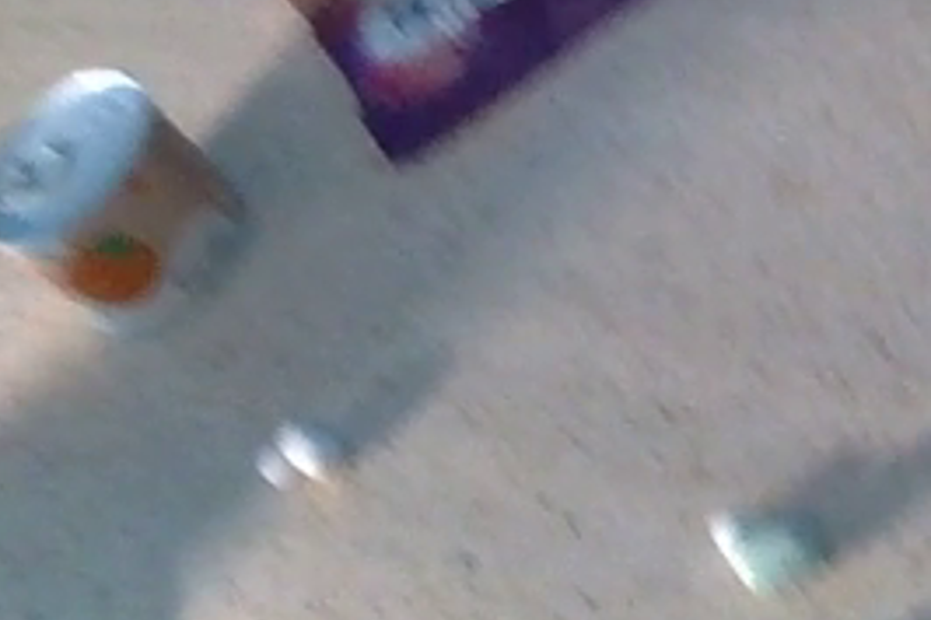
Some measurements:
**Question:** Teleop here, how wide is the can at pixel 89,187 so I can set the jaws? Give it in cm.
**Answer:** 6.5

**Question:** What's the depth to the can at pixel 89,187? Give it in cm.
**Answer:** 45.6

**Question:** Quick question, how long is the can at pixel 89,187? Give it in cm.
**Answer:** 9.2

